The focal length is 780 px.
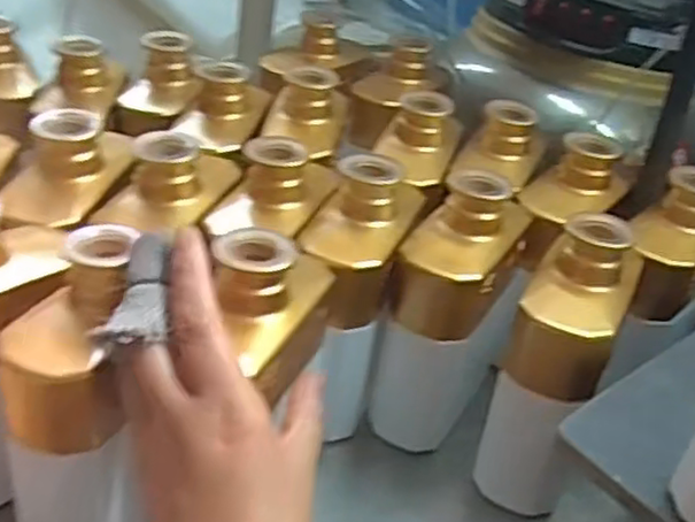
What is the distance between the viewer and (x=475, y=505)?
47.4 cm

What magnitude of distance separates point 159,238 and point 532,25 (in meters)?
0.483

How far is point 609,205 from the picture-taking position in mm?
519

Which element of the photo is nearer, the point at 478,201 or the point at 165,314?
the point at 165,314

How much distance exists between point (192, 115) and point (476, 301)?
241 millimetres

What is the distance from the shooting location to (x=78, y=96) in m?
0.559

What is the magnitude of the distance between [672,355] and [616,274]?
5.2 centimetres

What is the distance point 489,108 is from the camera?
0.554 meters

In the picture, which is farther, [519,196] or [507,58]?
[507,58]

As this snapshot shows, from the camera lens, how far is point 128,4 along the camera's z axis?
963 mm

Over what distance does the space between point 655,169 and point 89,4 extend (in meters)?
0.653

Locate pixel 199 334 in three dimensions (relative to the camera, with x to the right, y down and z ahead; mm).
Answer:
(-59, 29, 310)

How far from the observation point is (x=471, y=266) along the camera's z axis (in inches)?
17.59

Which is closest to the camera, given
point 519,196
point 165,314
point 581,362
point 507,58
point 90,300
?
point 165,314

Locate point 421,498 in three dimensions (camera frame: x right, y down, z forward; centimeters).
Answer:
(4.4, 14.2, 46.8)

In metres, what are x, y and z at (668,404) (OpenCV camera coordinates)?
(0.157, 0.070, 0.383)

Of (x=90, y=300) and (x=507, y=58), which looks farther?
(x=507, y=58)

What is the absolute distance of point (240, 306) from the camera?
0.370 m

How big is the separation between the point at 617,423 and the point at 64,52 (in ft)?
1.427

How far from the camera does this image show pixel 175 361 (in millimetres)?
311

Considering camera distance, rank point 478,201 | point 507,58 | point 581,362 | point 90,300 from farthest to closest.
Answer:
point 507,58, point 478,201, point 581,362, point 90,300

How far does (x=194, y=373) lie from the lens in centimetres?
30.8

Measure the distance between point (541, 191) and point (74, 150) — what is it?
0.298 meters
